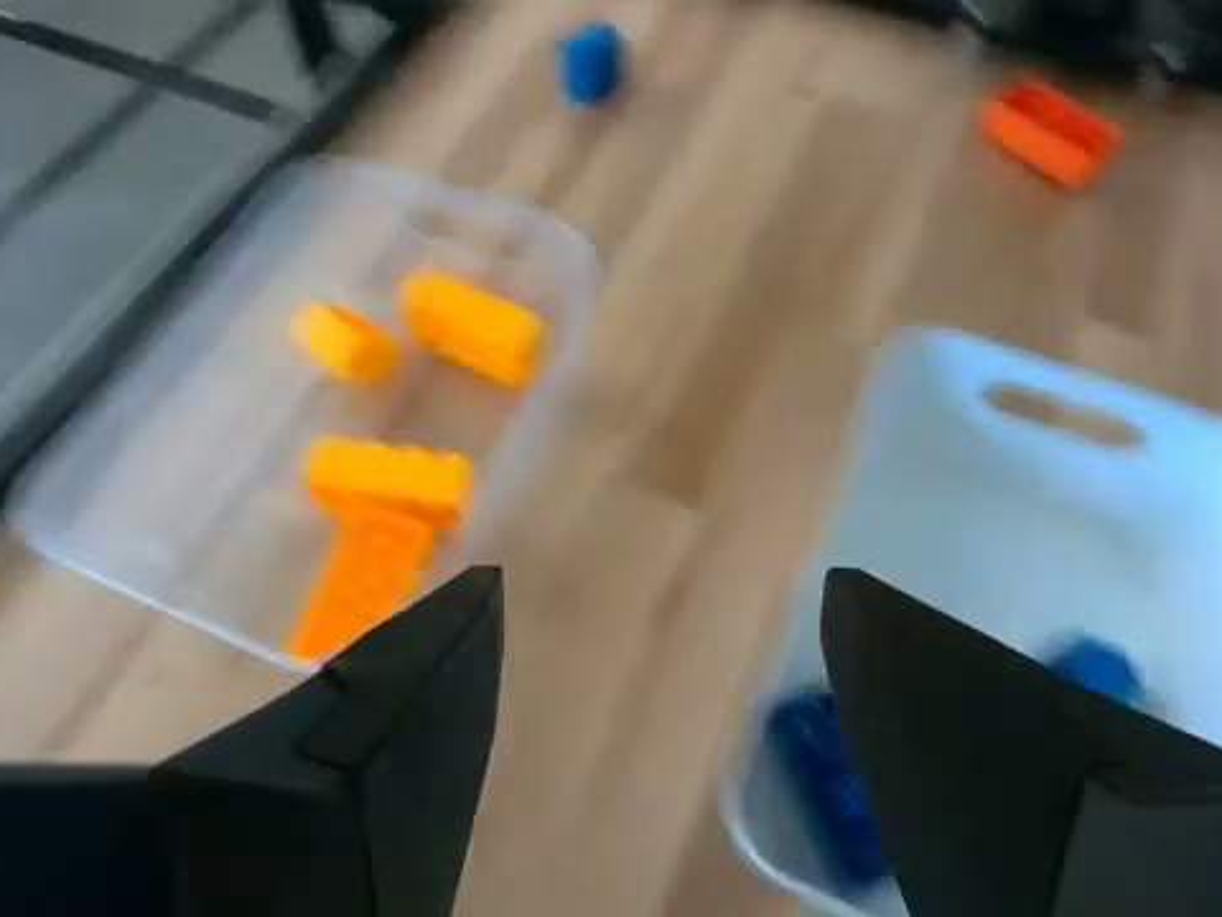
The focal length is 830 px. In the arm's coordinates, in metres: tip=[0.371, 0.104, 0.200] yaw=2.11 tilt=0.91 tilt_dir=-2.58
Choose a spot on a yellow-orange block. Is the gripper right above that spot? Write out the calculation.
Yellow-orange block: at (337, 334)
Spot straight below the gripper: (652, 840)
Gap right in the image ≈ -0.133 m
Gap up in the image ≈ 0.198 m
Image right, in the arm's axes = (cos(yaw), sin(yaw)) = (cos(2.11), sin(2.11)) = (-0.513, 0.858)
Image up, in the arm's axes = (-sin(yaw), cos(yaw)) = (-0.858, -0.513)
Move = gap right * image right + gap up * image up = -0.133 * (-0.513, 0.858) + 0.198 * (-0.858, -0.513) = (-0.102, -0.216) m
New position = tip + move = (0.371, 0.104) + (-0.102, -0.216) = (0.269, -0.112) m
Distance to move = sqrt((-0.102)^2 + (-0.216)^2) = 0.239 m
Lined up (within 0.02 m)? 0.239 >= 0.02, so no
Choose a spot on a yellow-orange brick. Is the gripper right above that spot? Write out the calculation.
Yellow-orange brick: at (411, 480)
Spot straight below the gripper: (652, 840)
Gap right in the image ≈ -0.092 m
Gap up in the image ≈ 0.126 m
Image right, in the arm's axes = (cos(yaw), sin(yaw)) = (cos(2.11), sin(2.11)) = (-0.513, 0.858)
Image up, in the arm's axes = (-sin(yaw), cos(yaw)) = (-0.858, -0.513)
Move = gap right * image right + gap up * image up = -0.092 * (-0.513, 0.858) + 0.126 * (-0.858, -0.513) = (-0.061, -0.144) m
New position = tip + move = (0.371, 0.104) + (-0.061, -0.144) = (0.310, -0.040) m
Distance to move = sqrt((-0.061)^2 + (-0.144)^2) = 0.156 m
Lined up (within 0.02 m)? 0.156 >= 0.02, so no
